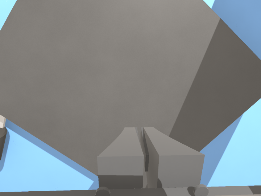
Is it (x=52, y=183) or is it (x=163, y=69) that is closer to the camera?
(x=163, y=69)

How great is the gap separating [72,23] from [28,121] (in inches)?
4.29

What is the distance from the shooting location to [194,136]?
198 millimetres

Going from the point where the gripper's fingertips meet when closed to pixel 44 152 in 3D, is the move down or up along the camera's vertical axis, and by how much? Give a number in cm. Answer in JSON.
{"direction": "down", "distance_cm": 5.0}

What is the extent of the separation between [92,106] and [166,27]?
0.10 m

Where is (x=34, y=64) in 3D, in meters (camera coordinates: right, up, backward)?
(-0.089, 0.031, -0.173)

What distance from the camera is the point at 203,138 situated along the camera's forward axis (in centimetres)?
19.8

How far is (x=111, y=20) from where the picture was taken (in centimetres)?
15.9

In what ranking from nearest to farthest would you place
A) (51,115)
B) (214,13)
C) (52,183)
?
(214,13), (51,115), (52,183)

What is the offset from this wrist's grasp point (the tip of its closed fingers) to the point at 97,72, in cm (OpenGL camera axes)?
(-3.6, 4.8, -5.6)

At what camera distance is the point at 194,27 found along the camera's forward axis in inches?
6.32

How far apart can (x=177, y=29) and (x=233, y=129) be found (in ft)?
0.51

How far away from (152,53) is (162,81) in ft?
0.09

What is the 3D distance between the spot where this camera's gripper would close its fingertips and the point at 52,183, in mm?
215

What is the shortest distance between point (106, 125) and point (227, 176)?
194mm

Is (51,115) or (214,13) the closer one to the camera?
(214,13)

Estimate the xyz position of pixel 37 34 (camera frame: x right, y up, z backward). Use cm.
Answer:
(-8.1, 5.6, -16.4)

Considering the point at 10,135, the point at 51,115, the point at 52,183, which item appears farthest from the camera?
the point at 52,183

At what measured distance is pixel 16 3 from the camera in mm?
155

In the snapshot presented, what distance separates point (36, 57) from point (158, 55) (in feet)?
0.37

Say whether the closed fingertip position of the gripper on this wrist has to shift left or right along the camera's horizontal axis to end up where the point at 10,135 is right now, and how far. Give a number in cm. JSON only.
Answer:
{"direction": "left", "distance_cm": 16.2}

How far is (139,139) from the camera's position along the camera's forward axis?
0.655ft

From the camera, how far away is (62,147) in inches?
8.04

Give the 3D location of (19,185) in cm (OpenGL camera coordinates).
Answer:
(-16.2, -12.7, -27.1)

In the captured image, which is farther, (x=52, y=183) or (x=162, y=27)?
(x=52, y=183)

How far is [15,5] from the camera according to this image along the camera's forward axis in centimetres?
15.6

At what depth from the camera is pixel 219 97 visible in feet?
0.60
